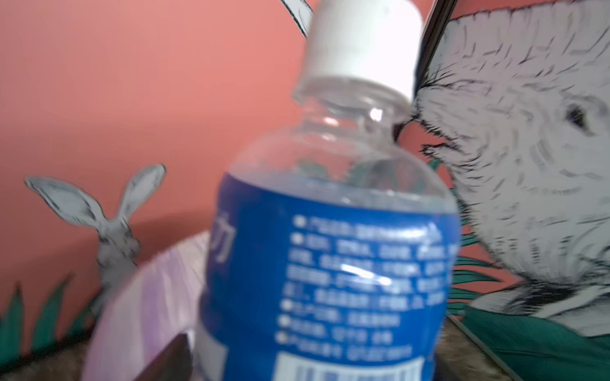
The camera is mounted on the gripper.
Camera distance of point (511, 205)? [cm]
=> Approx. 61.0 centimeters.
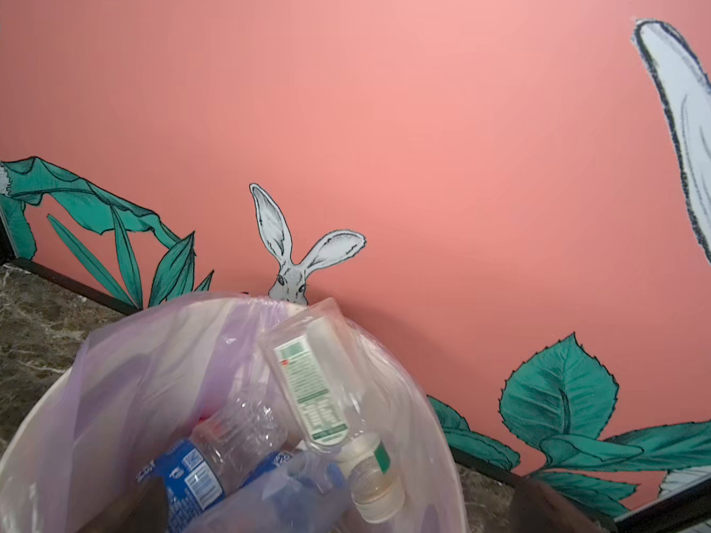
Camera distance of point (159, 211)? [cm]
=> Approx. 52.0 centimeters.
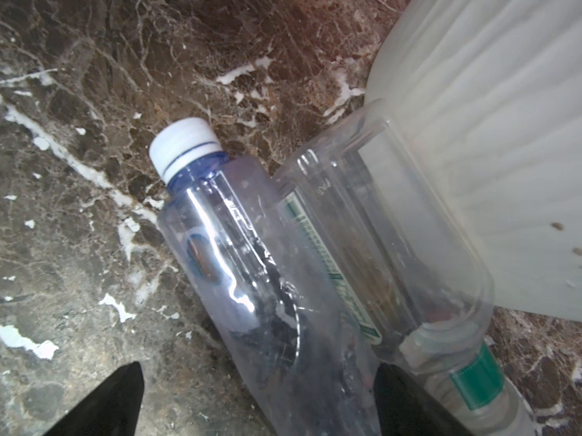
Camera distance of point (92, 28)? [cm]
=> Approx. 14.5 centimeters.
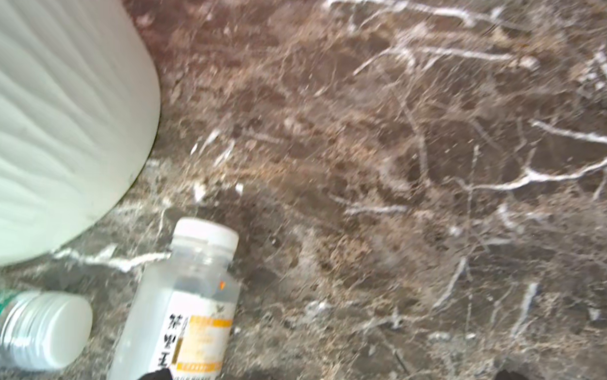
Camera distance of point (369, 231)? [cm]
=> Approx. 25.1 centimeters.
